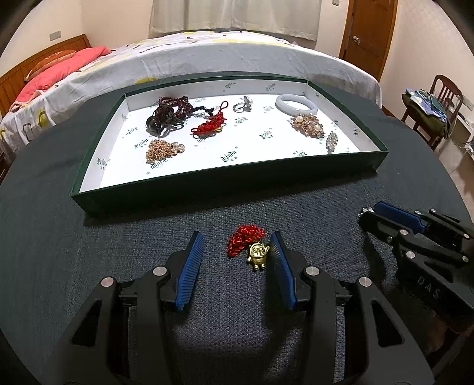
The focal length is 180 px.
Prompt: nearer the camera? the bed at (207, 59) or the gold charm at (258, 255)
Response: The nearer one is the gold charm.

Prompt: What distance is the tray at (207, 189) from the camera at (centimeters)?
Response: I'd estimate 13.6 cm.

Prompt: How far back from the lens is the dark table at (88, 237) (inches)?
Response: I'd estimate 4.6 in.

